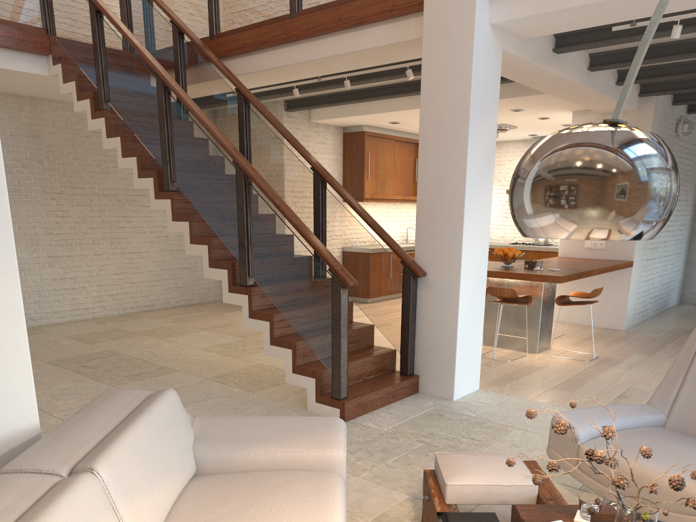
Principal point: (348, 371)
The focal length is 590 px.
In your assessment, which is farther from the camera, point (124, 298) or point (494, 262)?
point (124, 298)

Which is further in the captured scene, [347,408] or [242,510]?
[347,408]

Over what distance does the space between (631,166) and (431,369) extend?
4.02 m

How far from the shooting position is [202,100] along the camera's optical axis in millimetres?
6152

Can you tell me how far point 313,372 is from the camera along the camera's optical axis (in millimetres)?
4547

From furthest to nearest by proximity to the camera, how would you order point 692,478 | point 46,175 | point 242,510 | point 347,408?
point 46,175
point 347,408
point 242,510
point 692,478

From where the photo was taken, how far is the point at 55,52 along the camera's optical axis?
6.10 meters

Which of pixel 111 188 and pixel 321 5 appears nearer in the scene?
pixel 321 5

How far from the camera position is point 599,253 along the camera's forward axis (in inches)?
314

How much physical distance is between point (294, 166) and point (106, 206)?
13.5 ft

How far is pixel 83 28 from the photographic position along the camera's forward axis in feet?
18.7

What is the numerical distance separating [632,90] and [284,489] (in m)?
6.99

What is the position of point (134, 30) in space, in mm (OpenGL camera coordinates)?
(-2388, 3816, -6641)

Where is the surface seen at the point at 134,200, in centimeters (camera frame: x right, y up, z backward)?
(-312, 250, -868)

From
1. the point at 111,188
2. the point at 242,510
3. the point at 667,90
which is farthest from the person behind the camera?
the point at 111,188

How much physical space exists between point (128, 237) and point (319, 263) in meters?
5.42

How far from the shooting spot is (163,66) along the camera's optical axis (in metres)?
6.44

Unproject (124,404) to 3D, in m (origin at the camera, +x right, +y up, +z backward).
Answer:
(-0.95, -0.14, -2.51)

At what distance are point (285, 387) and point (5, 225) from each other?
3.31 metres

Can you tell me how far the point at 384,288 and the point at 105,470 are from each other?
3.55 m

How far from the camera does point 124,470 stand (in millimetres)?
2026

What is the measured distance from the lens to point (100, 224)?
8347mm

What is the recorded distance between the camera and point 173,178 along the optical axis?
527 cm
